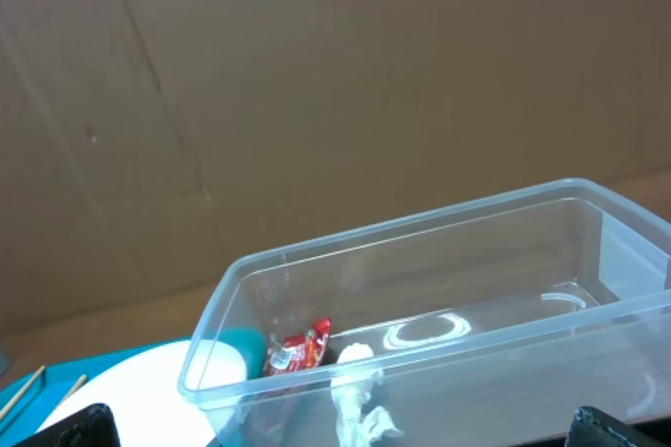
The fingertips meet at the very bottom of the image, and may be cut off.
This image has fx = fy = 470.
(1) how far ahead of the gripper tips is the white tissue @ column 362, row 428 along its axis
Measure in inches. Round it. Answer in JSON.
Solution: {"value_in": 6}
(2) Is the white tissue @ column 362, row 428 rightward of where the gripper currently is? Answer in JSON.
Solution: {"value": true}
